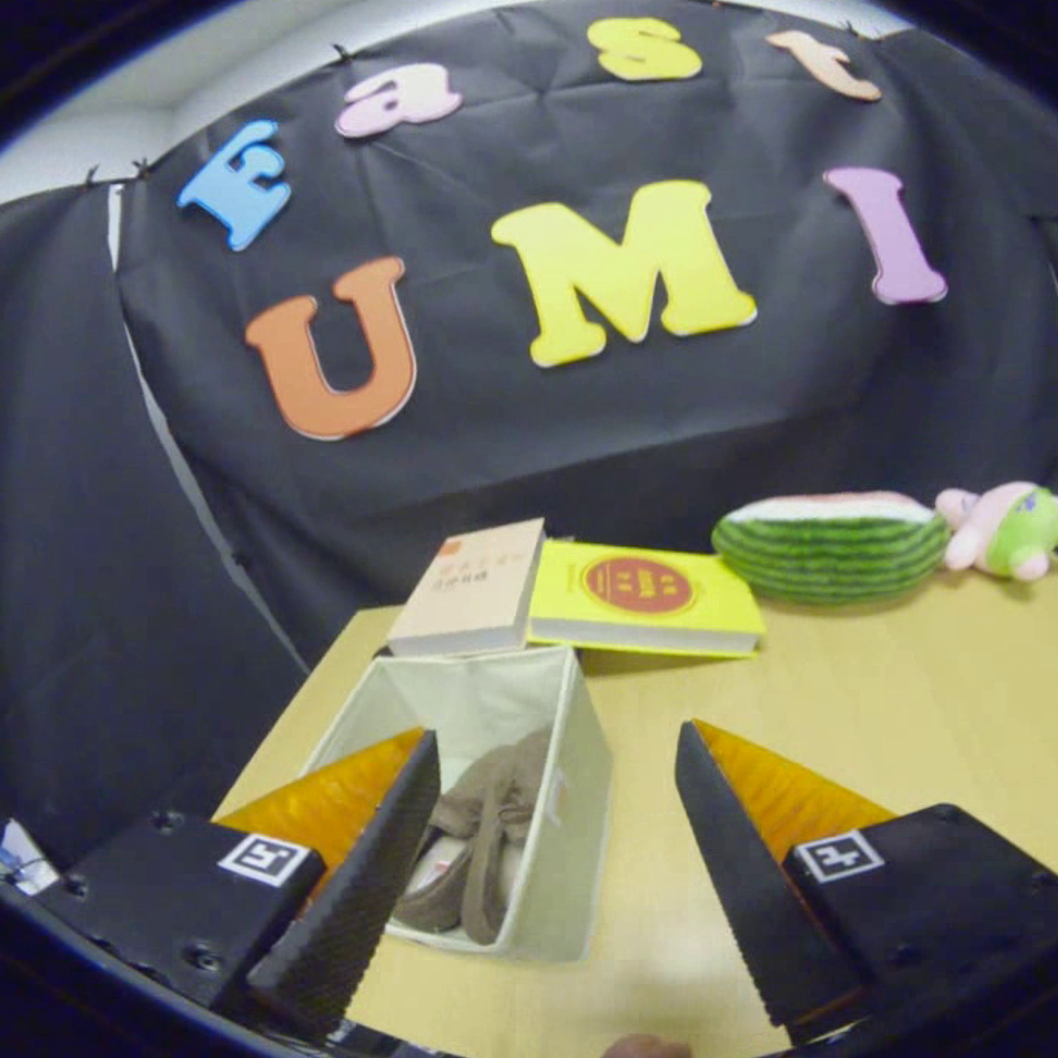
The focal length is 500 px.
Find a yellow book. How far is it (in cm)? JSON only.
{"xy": [645, 601], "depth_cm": 57.0}
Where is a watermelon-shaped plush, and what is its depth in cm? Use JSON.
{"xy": [817, 547], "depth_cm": 52.2}
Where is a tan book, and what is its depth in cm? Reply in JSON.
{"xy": [461, 616], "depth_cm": 56.2}
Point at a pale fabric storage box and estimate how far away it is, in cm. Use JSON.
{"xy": [482, 700], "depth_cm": 41.8}
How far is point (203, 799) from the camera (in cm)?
68.1
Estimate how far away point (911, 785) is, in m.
0.306
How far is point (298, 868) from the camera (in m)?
0.062
